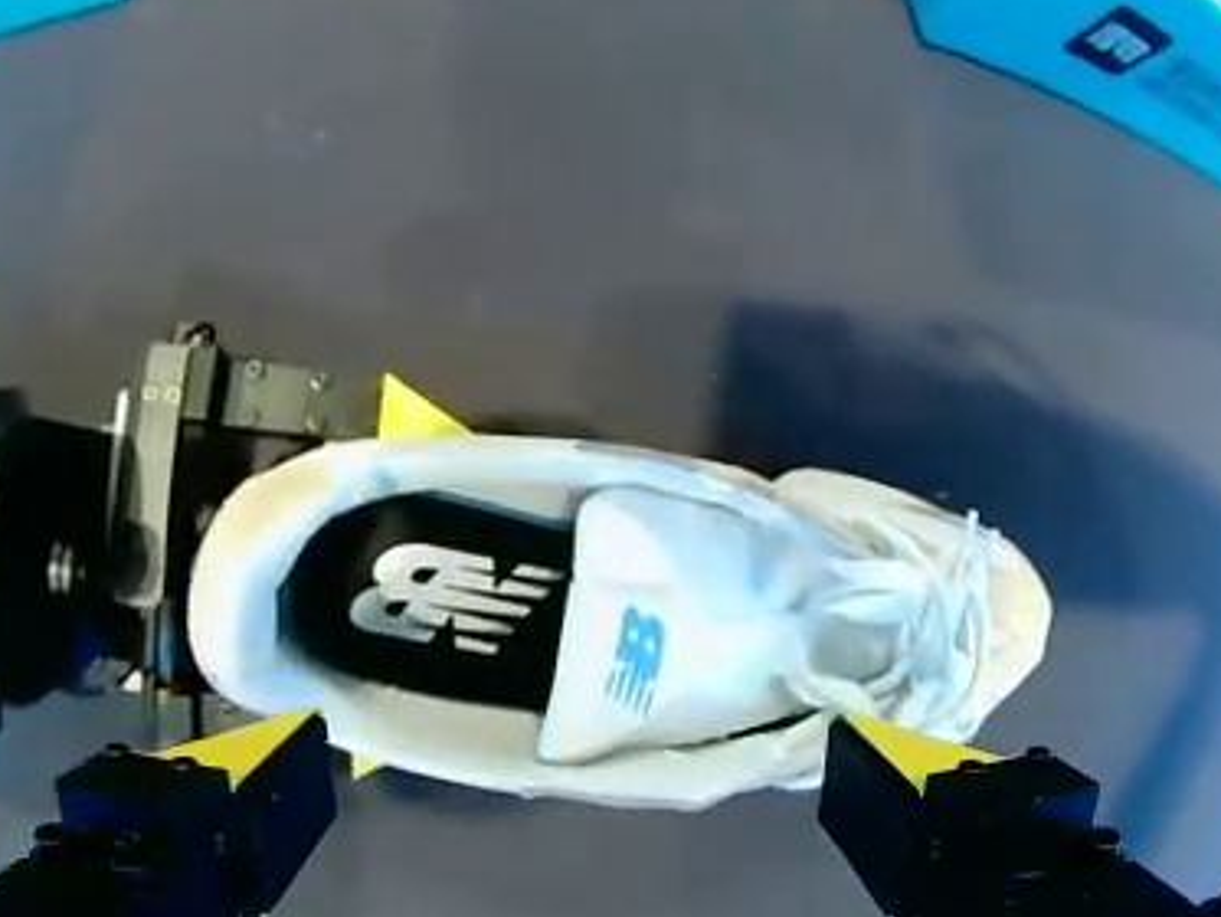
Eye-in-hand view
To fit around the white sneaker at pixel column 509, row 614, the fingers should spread 8.1 cm.
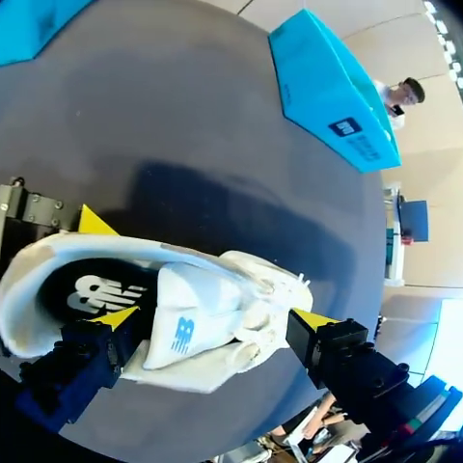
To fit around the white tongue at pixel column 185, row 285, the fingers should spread 2.2 cm.
